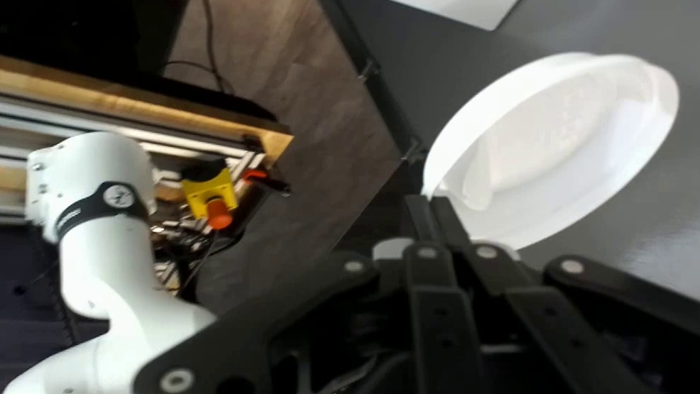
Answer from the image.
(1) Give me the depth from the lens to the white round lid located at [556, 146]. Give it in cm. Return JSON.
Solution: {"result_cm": 19.9}
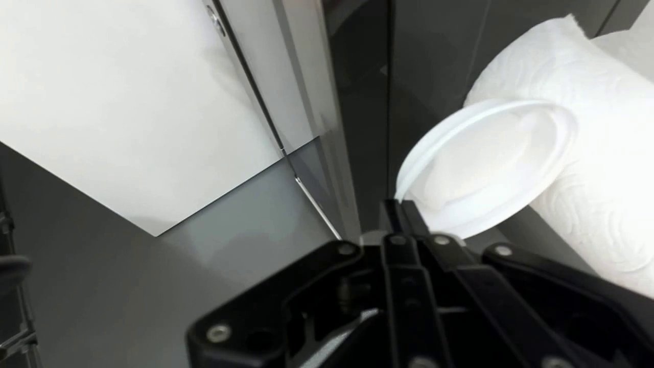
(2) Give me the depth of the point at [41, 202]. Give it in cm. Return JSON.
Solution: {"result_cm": 78.5}
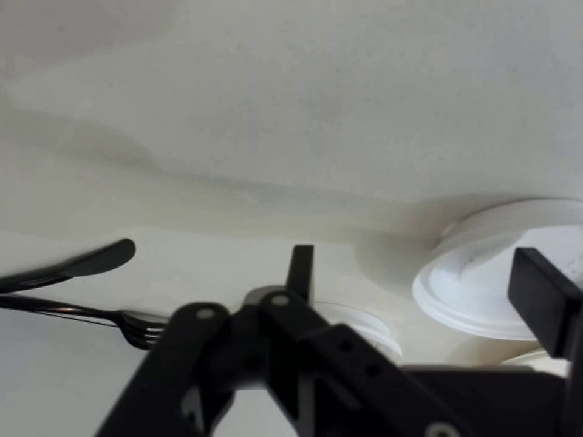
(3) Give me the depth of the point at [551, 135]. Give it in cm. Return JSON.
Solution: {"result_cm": 12.7}
